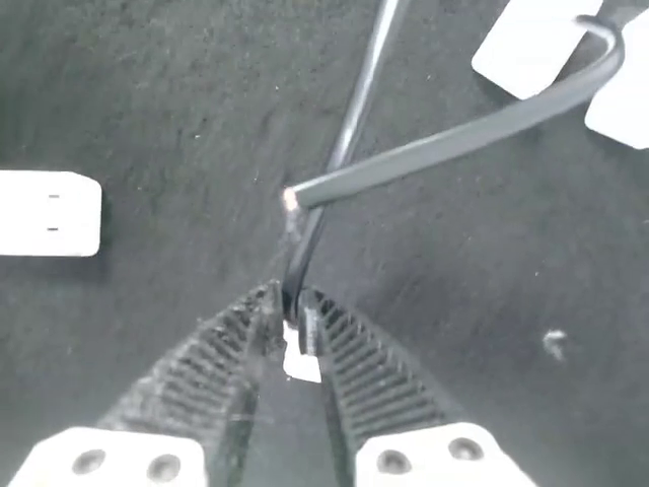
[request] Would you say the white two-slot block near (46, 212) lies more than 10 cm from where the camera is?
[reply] Yep.
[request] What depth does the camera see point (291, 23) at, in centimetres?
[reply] 18.6
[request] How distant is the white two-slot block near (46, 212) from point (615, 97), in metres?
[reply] 0.222
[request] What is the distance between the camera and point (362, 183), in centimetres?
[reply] 12.7
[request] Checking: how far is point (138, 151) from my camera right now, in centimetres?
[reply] 18.3
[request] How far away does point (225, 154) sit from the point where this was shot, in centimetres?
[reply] 18.4
